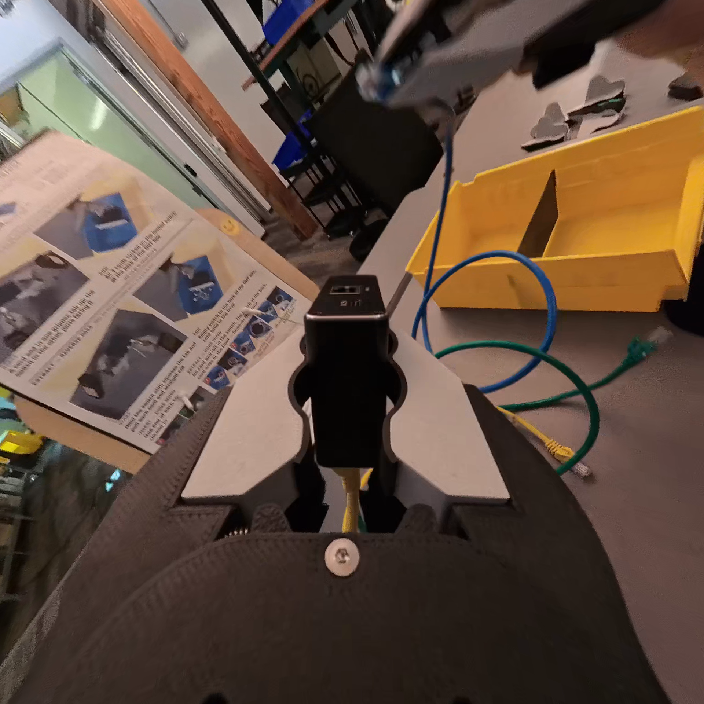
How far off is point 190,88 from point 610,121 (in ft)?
9.445

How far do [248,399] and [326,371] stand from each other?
0.087ft

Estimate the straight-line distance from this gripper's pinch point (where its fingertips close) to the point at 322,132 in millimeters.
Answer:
929

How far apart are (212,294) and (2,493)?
17.408 ft

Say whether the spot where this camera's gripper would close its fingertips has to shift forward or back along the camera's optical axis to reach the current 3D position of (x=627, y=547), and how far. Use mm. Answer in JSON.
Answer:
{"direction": "forward", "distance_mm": 86}

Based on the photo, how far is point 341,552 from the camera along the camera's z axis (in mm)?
52

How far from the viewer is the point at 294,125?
5.563 ft

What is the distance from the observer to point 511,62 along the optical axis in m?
0.139

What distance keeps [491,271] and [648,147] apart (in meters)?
0.232

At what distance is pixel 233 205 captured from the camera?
3.827 metres

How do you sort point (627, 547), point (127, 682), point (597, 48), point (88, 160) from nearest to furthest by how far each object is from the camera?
point (127, 682) < point (627, 547) < point (88, 160) < point (597, 48)

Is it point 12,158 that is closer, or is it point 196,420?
point 196,420

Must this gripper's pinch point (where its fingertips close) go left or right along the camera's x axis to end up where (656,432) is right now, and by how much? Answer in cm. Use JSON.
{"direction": "right", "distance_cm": 27.7}

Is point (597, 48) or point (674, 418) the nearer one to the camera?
point (674, 418)

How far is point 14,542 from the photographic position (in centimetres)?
270.0

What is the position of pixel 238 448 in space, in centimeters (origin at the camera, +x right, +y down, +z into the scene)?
(-2.8, 2.4, 7.4)

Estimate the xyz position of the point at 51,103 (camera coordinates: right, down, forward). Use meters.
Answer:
(-3.486, -2.878, 3.422)

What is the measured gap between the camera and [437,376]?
9.7cm

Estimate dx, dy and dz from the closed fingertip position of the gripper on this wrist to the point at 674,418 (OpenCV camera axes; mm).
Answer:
(291, 74, 114)

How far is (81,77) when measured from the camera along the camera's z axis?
2866 millimetres

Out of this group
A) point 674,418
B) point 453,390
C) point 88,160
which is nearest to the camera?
point 453,390

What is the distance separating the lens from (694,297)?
294 mm

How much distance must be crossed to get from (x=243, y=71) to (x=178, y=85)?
2844mm

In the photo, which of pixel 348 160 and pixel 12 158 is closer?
pixel 12 158

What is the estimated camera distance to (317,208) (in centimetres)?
357.6

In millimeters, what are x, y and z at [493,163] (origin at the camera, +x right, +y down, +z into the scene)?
(345, -458, 719)

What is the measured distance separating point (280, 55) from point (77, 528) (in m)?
3.912
